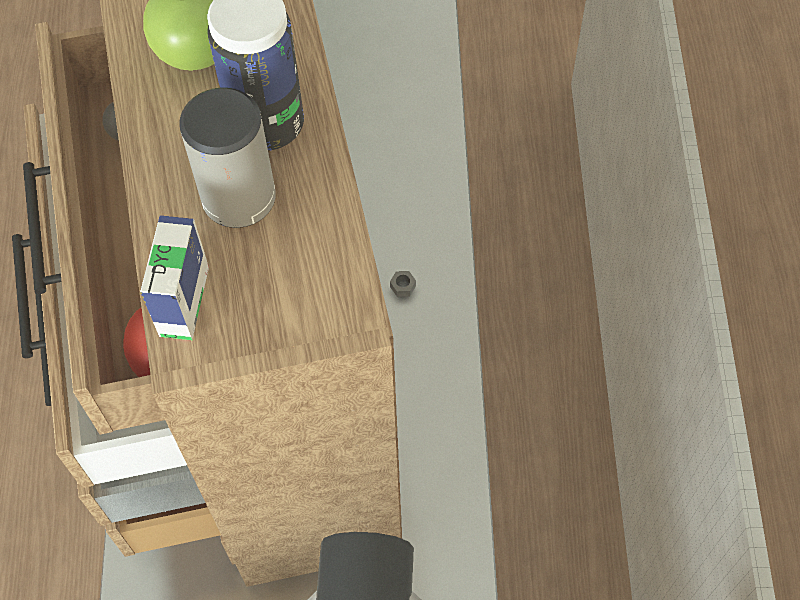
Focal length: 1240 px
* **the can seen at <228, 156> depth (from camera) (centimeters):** 99
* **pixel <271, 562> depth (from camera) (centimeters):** 150
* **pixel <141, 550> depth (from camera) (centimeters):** 144
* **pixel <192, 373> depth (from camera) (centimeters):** 103
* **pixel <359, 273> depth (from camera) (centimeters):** 107
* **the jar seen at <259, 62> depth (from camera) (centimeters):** 101
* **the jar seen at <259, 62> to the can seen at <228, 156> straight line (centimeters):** 9
